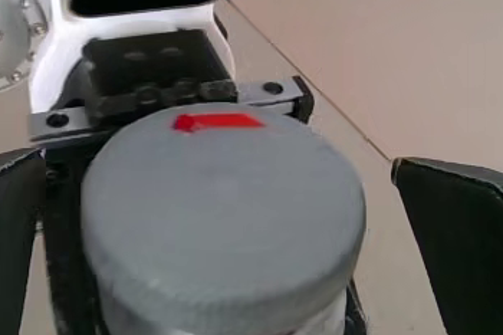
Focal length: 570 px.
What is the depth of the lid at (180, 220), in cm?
8.8
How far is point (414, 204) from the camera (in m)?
0.092
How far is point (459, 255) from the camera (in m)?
0.082
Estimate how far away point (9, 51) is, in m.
0.217
